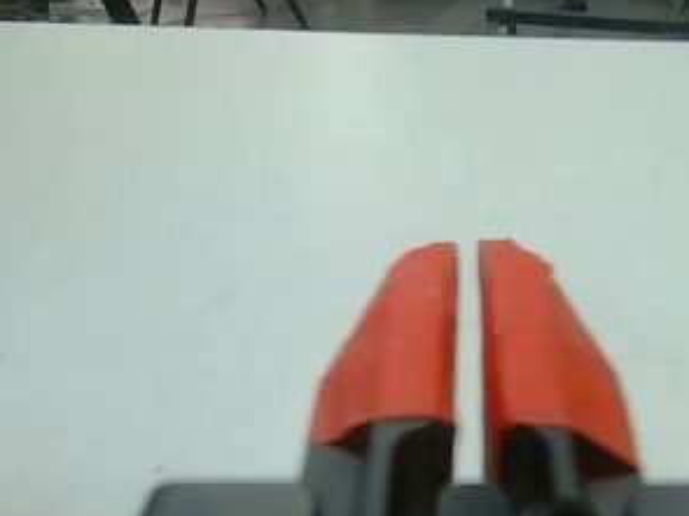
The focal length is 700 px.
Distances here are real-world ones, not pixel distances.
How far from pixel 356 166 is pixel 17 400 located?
22.1cm

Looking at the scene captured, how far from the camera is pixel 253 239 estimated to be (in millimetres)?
369

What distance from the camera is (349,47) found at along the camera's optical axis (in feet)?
2.038

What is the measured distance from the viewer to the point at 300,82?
22.06 inches

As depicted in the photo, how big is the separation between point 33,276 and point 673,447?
0.300m

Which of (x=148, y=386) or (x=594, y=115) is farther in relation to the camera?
(x=594, y=115)

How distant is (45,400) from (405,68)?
1.241 ft

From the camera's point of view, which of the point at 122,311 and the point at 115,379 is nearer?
the point at 115,379

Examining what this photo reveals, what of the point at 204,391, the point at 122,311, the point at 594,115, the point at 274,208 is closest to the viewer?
the point at 204,391

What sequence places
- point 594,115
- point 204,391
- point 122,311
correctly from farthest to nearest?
point 594,115
point 122,311
point 204,391

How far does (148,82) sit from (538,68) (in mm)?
303

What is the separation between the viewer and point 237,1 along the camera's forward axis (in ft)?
10.998

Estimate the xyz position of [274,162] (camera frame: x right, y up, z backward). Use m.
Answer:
(-0.041, 0.057, -0.446)

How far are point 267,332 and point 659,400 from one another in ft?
0.533

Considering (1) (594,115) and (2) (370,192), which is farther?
(1) (594,115)

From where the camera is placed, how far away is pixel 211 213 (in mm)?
399

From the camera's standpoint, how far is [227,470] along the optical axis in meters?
0.242

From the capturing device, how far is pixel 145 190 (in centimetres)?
43.1

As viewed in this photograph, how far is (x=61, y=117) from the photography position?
539mm

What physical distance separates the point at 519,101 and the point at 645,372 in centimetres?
28.2

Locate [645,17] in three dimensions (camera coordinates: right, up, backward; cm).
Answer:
(128.2, 103.2, -290.9)

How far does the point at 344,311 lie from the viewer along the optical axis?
30.9 centimetres

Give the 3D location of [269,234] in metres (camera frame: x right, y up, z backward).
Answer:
(-0.037, 0.011, -0.372)
